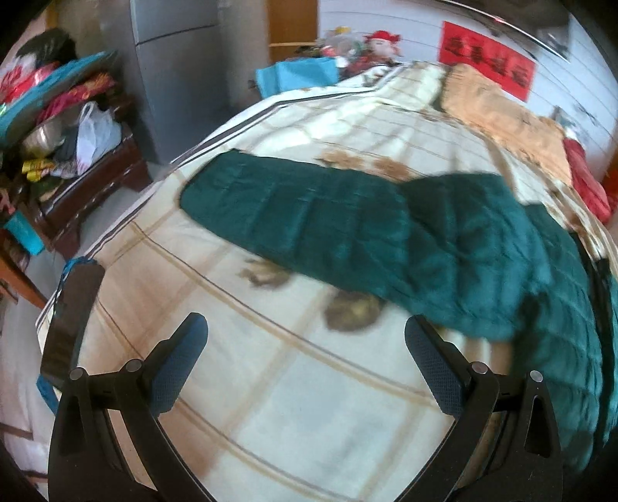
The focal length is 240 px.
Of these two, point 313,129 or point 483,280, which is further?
point 313,129

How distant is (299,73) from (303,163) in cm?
66.3

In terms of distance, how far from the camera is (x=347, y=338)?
17.3cm

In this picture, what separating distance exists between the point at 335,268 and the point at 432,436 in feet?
0.524

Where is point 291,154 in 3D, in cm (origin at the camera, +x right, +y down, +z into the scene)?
(-2.2, -14.6, 33.1)

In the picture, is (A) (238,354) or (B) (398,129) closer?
(A) (238,354)

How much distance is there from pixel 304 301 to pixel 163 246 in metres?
0.165

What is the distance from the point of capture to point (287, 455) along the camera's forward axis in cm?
11.7

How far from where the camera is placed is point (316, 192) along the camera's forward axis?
9.39 inches

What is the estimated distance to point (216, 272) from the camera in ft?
0.685

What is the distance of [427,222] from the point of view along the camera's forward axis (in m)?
0.199

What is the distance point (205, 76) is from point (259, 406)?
151.7 cm

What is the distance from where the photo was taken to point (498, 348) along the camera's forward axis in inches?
5.93

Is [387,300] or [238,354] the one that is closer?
[238,354]

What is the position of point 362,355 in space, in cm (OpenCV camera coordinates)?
(4.3, 7.7, 16.3)

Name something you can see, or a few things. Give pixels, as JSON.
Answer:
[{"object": "cluttered dark wooden bench", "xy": [89, 182]}]

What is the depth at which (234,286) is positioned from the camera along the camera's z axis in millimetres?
201

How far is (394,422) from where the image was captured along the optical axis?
0.129 m
